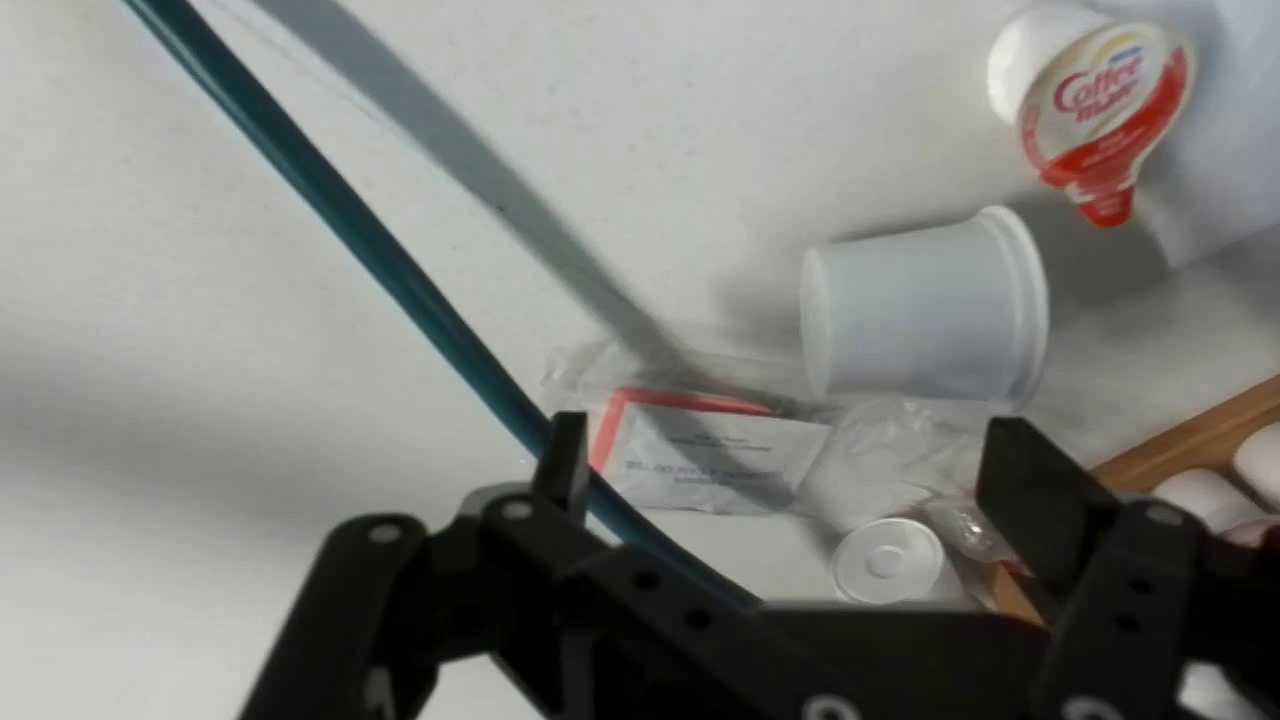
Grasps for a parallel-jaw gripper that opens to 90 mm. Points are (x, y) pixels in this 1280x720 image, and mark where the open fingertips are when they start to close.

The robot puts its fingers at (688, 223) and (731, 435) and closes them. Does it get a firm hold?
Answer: No

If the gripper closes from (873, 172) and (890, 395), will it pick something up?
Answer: Yes

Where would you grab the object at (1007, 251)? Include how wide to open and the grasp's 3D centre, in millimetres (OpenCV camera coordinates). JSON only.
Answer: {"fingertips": [[891, 408], [905, 129]], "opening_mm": 80, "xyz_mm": [62, -19, 182]}

